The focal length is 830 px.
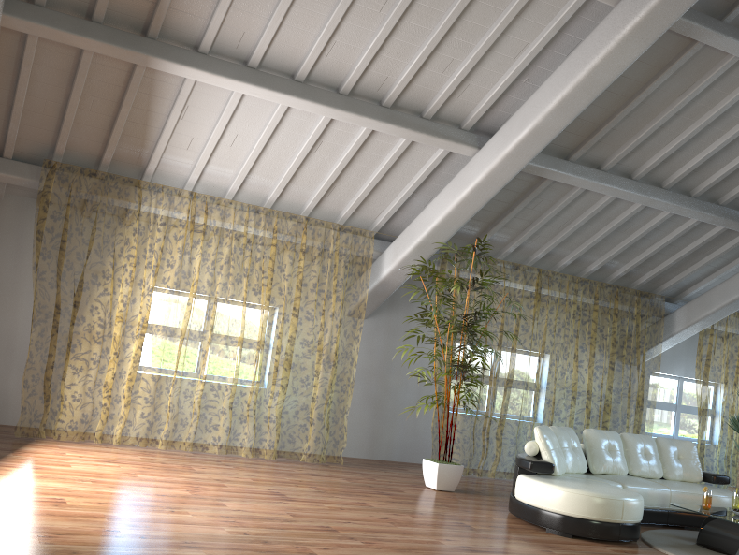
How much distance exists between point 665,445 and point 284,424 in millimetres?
6948

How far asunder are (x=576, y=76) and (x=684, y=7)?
0.94 meters

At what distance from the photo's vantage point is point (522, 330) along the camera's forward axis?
47.6ft

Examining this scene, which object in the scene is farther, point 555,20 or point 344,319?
point 344,319

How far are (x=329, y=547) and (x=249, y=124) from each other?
4228 mm

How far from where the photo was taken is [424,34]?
6.88 metres

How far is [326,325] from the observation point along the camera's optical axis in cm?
1397

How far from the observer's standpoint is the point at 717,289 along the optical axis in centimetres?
1053

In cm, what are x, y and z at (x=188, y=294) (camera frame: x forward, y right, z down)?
(1479, -324, 30)

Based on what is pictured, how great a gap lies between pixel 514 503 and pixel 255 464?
99.9 inches

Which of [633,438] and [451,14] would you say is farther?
[633,438]

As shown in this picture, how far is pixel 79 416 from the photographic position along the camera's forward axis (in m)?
14.5

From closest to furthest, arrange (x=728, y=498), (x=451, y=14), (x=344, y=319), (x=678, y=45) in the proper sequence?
(x=451, y=14)
(x=678, y=45)
(x=728, y=498)
(x=344, y=319)

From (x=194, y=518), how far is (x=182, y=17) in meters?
3.84

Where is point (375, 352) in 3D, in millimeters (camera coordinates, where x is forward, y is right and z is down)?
(10084, 73, 909)

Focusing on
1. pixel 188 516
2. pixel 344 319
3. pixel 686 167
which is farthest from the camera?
pixel 344 319

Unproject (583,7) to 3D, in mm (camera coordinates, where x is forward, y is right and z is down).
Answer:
(6754, 1736, -2189)

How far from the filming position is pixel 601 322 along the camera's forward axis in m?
15.1

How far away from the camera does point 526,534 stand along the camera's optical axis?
20.6 feet

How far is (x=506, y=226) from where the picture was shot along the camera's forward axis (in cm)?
953

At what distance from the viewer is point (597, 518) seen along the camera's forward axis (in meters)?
6.37

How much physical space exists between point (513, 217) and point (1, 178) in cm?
533

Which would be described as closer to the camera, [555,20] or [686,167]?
[555,20]
